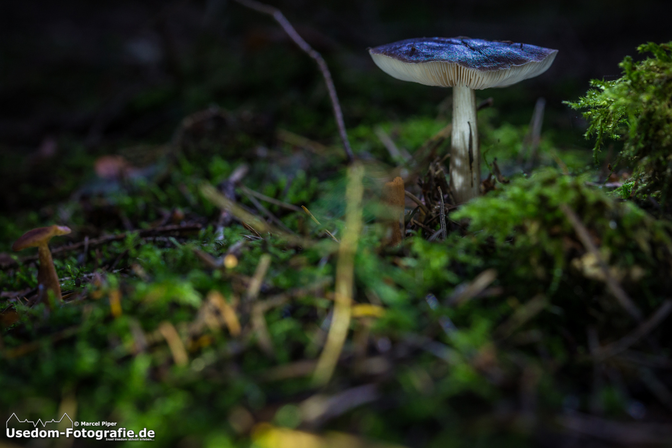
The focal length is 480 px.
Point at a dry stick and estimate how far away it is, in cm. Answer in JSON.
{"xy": [343, 278], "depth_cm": 13.6}
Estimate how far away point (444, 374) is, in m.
0.116
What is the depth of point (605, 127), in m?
0.174
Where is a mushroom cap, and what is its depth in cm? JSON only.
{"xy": [461, 61], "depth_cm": 16.3}
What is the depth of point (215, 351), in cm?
12.3
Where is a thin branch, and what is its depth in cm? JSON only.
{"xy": [118, 238], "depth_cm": 21.0}
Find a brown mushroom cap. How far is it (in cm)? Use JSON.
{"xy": [39, 236], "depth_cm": 16.8}
